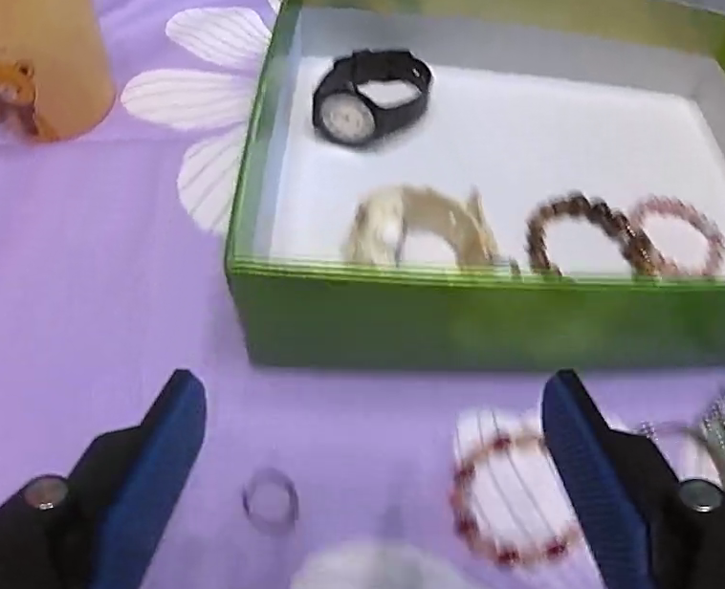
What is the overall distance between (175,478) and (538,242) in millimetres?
215

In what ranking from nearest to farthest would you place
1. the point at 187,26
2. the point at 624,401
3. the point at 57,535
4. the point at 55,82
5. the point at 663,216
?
the point at 57,535, the point at 624,401, the point at 55,82, the point at 663,216, the point at 187,26

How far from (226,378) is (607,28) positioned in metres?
0.290

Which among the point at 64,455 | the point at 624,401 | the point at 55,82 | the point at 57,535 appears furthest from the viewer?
the point at 55,82

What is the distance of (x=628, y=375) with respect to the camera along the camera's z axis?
24.0cm

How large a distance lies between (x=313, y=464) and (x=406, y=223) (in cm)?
11.2

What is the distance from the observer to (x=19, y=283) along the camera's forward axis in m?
0.242

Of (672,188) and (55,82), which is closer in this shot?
(55,82)

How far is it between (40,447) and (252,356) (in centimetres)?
9.6

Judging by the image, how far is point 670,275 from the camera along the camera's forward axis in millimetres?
266

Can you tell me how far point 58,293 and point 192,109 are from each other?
0.133 metres

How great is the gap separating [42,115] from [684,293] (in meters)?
0.315

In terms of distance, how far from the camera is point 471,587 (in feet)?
0.629

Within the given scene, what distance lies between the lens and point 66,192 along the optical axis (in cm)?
27.3

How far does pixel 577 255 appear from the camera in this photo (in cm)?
26.9

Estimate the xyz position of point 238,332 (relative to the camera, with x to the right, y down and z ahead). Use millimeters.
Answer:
(-51, 16, 241)

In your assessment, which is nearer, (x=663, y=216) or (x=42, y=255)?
(x=42, y=255)

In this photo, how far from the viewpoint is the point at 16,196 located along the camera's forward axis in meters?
0.268

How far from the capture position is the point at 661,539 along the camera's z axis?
0.071 m

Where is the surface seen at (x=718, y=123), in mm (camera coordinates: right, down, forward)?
(233, -105, 321)

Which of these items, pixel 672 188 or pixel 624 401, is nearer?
pixel 624 401

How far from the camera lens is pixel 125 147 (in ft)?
0.956

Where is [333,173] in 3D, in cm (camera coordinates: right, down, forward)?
(-1.5, -6.0, 28.9)
